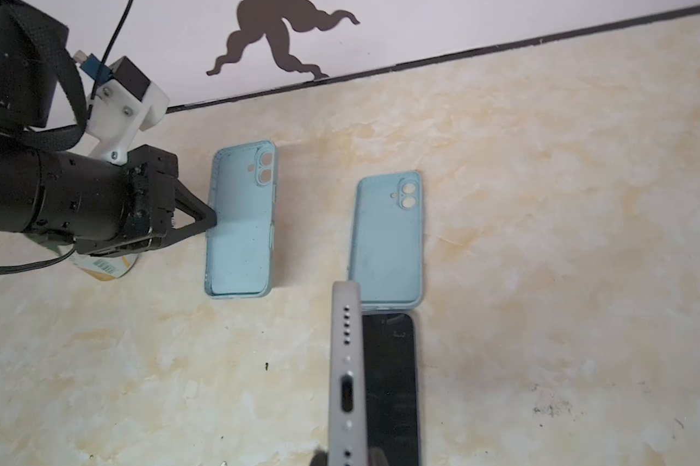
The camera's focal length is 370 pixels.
Guess how far the pale phone located at (348, 347) is from the lens. Answer in centimeters. Leave out the unit.

9.3

how long is the empty blue case located at (241, 234) actually, not in the image
Answer in centimeters. Leave out the unit.

14.9

How far apart are the pale phone located at (348, 347) and the empty blue case located at (241, 234) in real space, point to point in centimeters? Leave out the unit.

29.5

